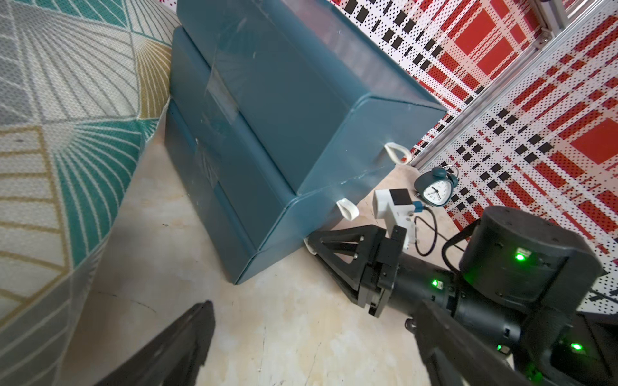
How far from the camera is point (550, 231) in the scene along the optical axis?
0.538 ft

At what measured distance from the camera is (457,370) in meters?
0.070

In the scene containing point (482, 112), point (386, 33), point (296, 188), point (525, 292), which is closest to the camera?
point (296, 188)

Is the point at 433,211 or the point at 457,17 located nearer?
the point at 457,17

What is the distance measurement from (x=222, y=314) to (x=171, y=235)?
96 mm

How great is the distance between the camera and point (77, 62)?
142 millimetres

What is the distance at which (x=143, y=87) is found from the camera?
188 millimetres

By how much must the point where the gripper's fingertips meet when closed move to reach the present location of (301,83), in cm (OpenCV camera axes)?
(-0.6, -10.5, 2.2)

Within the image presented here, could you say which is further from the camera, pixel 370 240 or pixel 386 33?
pixel 386 33

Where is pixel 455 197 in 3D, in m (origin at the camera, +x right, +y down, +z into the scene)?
(0.472, 0.021, 0.714)

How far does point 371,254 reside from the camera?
22.4 cm

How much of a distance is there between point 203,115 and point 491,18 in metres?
0.664

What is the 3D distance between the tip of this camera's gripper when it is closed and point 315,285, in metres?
0.203

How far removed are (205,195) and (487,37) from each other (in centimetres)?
71.1

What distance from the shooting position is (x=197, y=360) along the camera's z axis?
88 millimetres

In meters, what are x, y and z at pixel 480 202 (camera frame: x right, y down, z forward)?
(0.508, 0.034, 0.655)

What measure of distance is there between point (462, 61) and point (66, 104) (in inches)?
29.21

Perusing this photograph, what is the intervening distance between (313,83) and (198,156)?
6.41 inches

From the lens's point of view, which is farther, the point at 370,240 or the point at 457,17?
the point at 457,17

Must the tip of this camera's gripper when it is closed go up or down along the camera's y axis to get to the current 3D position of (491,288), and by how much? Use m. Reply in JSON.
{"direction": "down", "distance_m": 0.024}

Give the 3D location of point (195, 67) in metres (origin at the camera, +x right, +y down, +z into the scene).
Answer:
(-0.101, -0.100, 0.189)

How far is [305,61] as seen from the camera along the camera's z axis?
11.3cm

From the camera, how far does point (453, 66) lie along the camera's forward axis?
56.9cm

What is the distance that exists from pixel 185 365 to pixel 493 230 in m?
0.210

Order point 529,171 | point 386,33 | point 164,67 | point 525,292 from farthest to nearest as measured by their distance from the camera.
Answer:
point 529,171
point 386,33
point 164,67
point 525,292

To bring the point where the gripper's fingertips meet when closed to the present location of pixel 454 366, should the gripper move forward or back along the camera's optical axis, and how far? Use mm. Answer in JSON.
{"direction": "back", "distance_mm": 24}

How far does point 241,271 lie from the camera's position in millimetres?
210
